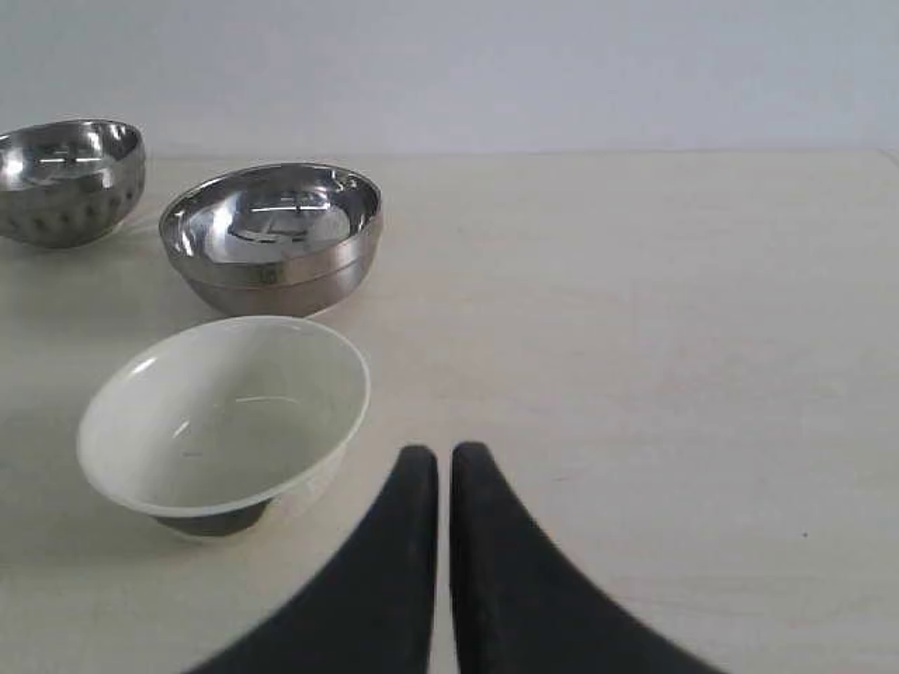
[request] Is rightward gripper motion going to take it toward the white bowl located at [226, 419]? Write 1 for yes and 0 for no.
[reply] 0
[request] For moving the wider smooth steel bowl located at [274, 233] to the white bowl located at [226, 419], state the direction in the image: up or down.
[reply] down
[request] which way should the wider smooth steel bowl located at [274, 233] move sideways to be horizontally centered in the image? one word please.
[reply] right
